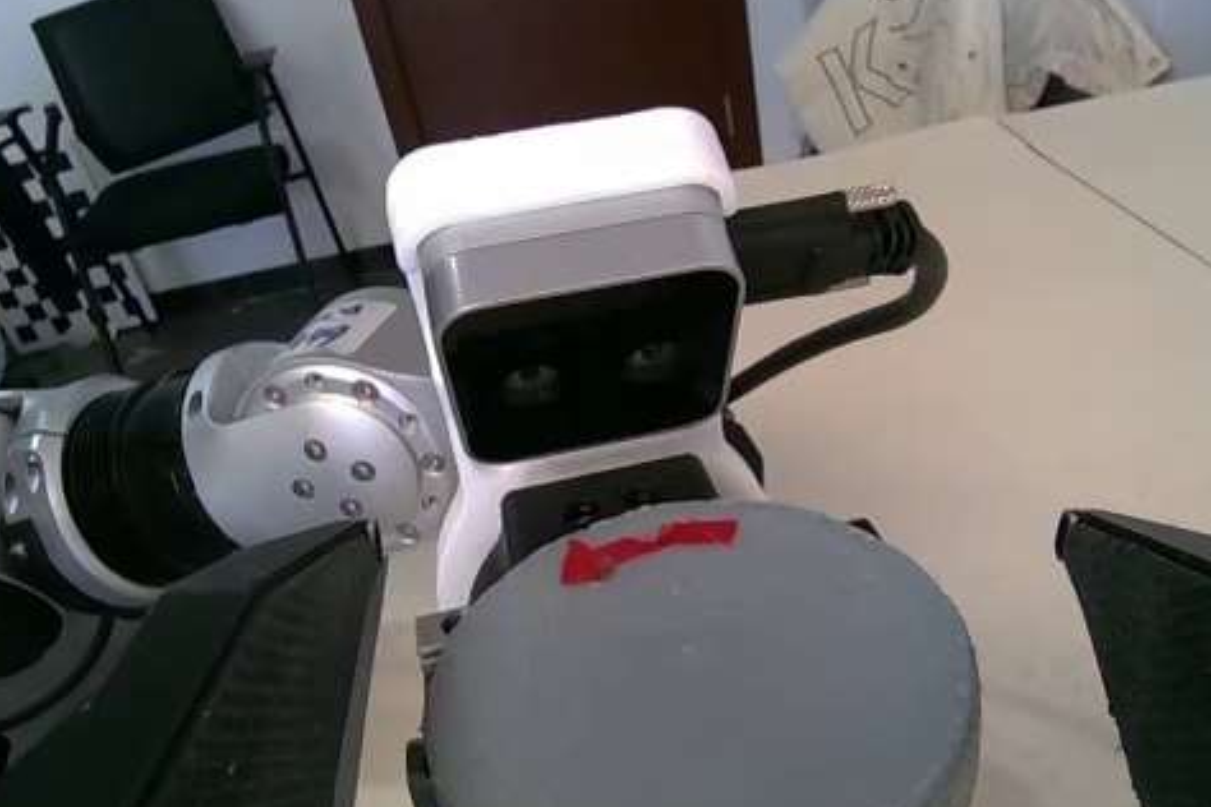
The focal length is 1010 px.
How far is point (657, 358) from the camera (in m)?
0.15
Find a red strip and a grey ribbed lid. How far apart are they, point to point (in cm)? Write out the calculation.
Red strip: at (591, 563), depth: about 9.5 cm
Grey ribbed lid: at (703, 754), depth: about 7.6 cm
Difference in the image plane: about 1.6 cm
Depth difference = 9.5 - 7.6 = 1.9 cm
Straight-line distance = sqrt(difference in the image plane^2 + depth difference^2) = sqrt(1.6^2 + 1.9^2) = 2.5 cm
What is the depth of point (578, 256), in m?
0.13
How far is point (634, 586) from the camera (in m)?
0.09
